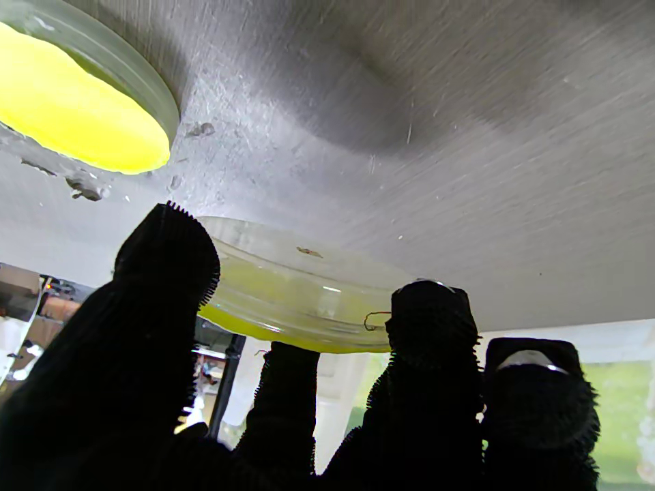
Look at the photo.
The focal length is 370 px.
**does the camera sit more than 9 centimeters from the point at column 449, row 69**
Yes.

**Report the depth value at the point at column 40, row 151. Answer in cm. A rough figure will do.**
About 27 centimeters.

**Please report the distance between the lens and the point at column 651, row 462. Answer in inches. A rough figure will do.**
About 10 inches.

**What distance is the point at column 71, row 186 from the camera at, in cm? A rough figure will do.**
About 30 centimeters.

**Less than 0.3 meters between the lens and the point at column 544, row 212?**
Yes.

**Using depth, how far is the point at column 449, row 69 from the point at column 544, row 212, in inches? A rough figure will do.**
About 4 inches.

